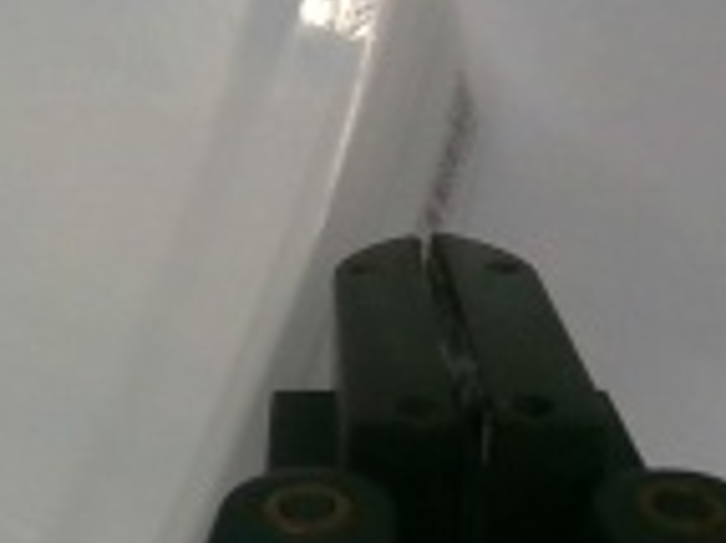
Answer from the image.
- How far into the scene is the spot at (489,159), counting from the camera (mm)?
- I'd estimate 164mm.
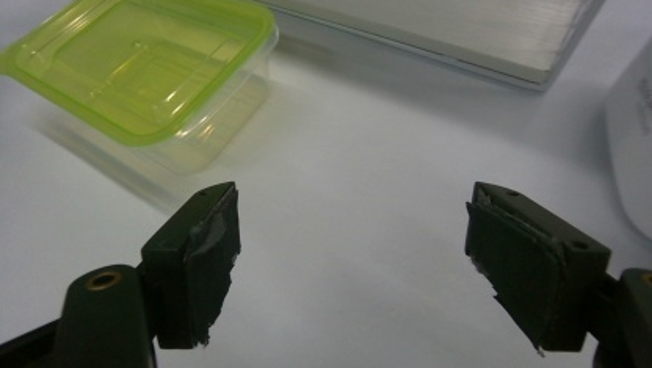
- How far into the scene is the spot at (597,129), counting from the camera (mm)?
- I'd estimate 186mm.
